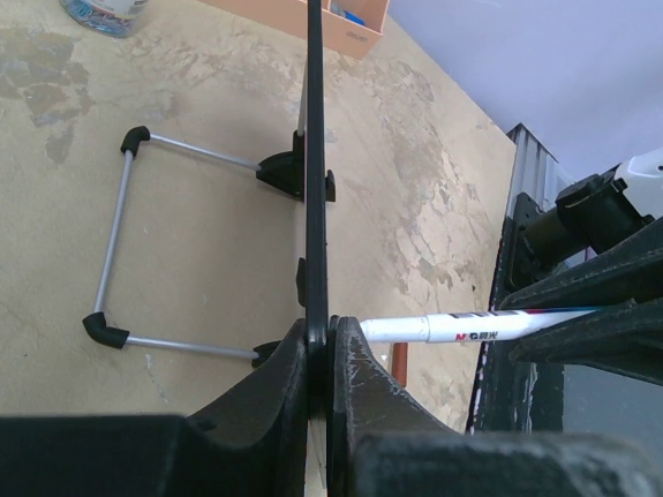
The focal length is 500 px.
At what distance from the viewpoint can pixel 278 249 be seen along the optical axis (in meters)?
0.39

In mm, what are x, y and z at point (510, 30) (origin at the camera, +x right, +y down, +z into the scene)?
(273, -332, 737)

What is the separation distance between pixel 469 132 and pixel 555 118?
19.8 centimetres

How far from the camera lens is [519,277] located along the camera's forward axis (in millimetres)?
566

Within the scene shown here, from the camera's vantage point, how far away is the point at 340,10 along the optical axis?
0.59 meters

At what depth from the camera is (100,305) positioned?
11.49 inches

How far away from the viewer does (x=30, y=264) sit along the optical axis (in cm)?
28.1

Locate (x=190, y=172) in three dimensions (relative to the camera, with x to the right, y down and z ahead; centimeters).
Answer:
(-10.5, -5.7, 37.7)

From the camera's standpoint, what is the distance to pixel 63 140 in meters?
0.33

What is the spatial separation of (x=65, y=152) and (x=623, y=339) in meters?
0.33

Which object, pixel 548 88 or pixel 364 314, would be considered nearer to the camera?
pixel 364 314

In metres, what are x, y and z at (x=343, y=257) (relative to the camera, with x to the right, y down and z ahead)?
(0.011, 0.008, 0.428)

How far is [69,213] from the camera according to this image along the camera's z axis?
1.010ft

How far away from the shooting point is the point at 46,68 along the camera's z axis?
34.7 centimetres

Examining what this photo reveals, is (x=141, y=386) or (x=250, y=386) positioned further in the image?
(x=141, y=386)

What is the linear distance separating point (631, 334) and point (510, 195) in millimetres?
559

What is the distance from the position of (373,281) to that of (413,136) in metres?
0.24

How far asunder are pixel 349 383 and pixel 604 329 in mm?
104

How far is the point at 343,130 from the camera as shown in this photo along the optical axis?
520 mm

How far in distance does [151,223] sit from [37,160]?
0.08m

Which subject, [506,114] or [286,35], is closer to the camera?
[286,35]

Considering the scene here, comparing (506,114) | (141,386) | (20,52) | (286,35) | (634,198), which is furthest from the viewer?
(506,114)

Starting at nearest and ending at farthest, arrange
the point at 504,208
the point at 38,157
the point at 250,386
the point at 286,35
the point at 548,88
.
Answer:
the point at 250,386 → the point at 38,157 → the point at 286,35 → the point at 504,208 → the point at 548,88
